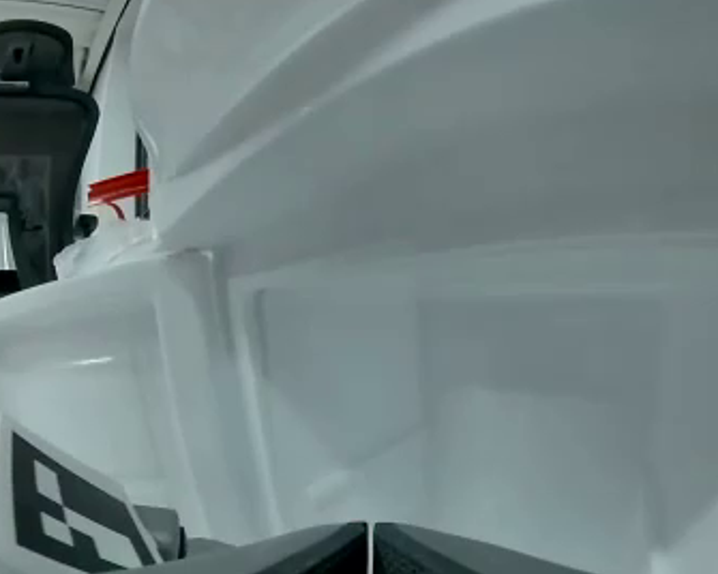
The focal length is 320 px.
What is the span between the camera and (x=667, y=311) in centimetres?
16.3

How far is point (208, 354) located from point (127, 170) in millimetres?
2417

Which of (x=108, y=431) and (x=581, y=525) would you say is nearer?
(x=581, y=525)

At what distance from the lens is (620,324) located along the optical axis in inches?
7.28

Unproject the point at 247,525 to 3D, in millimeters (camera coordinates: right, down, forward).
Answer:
(-86, 168, 188)

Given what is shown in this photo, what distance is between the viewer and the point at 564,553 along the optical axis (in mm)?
185

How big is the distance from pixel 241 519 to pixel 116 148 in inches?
100.27

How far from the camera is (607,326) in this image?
0.191 meters

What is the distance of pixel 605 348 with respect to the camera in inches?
7.52

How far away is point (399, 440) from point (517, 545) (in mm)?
155

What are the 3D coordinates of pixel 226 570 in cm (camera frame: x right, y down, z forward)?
(-3.3, 6.3, 5.4)

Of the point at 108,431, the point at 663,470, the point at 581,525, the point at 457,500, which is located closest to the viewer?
the point at 663,470

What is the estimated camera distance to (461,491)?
259mm

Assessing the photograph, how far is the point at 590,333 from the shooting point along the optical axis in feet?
0.654

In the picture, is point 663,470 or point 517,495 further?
point 517,495

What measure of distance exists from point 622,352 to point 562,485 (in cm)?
11.9

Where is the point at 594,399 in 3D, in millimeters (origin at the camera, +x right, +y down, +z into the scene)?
(173, 74, 192)

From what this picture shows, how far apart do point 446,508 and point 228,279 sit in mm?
291

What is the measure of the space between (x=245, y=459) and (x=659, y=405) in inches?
11.40

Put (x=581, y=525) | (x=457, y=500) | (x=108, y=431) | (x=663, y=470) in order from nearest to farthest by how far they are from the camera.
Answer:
(x=663, y=470), (x=581, y=525), (x=108, y=431), (x=457, y=500)

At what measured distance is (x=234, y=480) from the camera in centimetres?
18.9

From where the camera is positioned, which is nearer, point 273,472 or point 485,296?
point 273,472

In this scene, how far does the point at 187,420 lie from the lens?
190 mm
